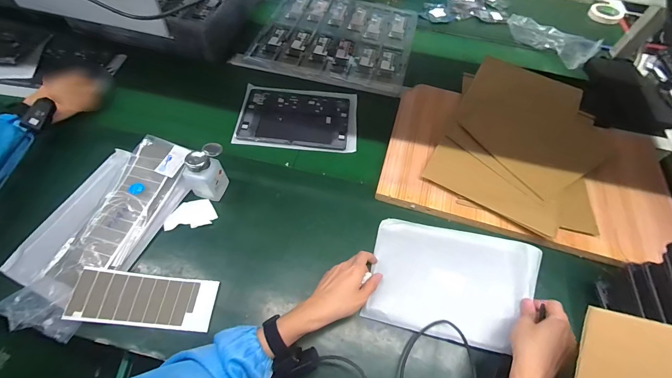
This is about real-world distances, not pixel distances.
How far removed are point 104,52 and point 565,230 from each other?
118.7 cm

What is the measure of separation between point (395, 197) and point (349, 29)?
24.28 inches

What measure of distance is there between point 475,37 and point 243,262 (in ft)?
3.243

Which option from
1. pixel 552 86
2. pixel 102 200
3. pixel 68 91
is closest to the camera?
pixel 102 200

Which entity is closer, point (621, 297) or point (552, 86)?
point (621, 297)

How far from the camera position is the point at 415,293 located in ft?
1.783

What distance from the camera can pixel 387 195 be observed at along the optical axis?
2.006ft

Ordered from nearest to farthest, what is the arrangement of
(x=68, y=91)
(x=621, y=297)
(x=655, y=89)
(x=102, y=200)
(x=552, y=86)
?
(x=621, y=297), (x=102, y=200), (x=68, y=91), (x=552, y=86), (x=655, y=89)

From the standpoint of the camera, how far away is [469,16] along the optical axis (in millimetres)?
1033

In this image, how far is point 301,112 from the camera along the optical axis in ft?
2.511

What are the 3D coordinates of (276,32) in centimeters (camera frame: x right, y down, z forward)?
(-17.8, -46.8, 90.8)

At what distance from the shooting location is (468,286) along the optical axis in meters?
0.542

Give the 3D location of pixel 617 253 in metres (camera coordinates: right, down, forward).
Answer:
(0.512, 0.118, 0.555)

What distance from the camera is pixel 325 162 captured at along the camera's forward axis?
27.09 inches

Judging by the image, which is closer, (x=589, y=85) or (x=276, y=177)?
(x=276, y=177)

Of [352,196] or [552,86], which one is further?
[552,86]

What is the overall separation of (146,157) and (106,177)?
9.1cm

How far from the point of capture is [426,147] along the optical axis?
0.681 m

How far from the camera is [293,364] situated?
0.425 meters

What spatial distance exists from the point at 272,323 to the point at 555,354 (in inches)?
15.45

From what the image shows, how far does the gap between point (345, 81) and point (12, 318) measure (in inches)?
31.36

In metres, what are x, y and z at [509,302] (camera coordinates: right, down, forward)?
(0.290, 0.189, 0.509)

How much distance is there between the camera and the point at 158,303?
517mm
